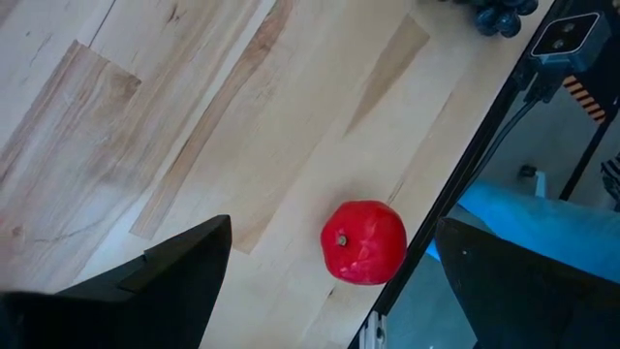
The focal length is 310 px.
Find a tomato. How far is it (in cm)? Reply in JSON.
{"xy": [363, 241], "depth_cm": 22.6}
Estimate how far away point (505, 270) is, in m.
0.076
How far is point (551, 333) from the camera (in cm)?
6.4
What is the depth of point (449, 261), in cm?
9.9
